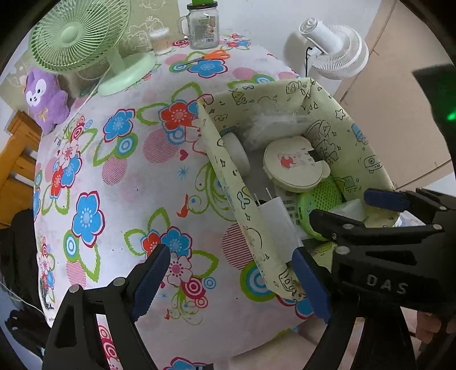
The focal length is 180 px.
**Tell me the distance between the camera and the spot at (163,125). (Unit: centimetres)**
25.7 cm.

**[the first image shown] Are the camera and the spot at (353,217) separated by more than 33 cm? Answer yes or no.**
No.

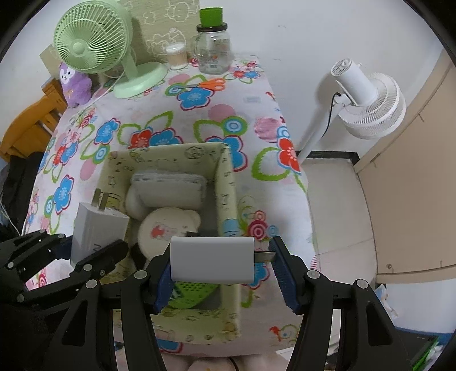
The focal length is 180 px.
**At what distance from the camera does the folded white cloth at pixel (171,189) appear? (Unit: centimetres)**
19.2 cm.

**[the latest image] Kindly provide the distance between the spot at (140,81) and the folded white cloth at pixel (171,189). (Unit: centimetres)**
38.9 cm.

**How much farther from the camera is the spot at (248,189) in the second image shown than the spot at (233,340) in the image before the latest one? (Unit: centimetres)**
8.9 cm.

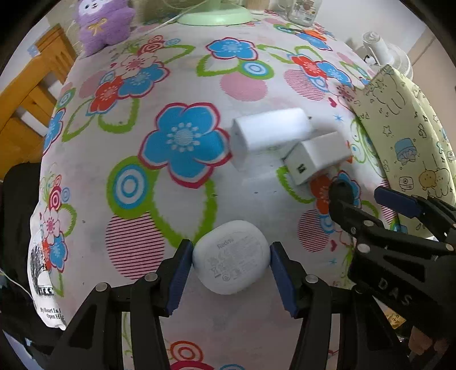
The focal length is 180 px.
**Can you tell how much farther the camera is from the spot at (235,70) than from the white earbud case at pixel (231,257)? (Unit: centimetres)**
7.3 cm.

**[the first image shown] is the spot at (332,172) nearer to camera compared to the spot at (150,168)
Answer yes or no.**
Yes.

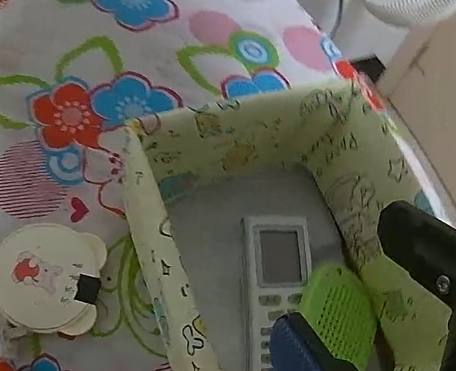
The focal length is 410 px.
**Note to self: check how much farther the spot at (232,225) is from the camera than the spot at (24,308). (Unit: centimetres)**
5.8 cm.

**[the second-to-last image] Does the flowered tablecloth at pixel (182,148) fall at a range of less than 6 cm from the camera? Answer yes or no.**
No.

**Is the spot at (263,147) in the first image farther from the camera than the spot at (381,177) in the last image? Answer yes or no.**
No.

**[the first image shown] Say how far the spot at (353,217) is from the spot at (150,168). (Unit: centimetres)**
27.7 cm.

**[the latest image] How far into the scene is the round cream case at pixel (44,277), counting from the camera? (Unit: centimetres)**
24.0 cm.

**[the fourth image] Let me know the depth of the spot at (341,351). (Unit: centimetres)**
24.1 cm.

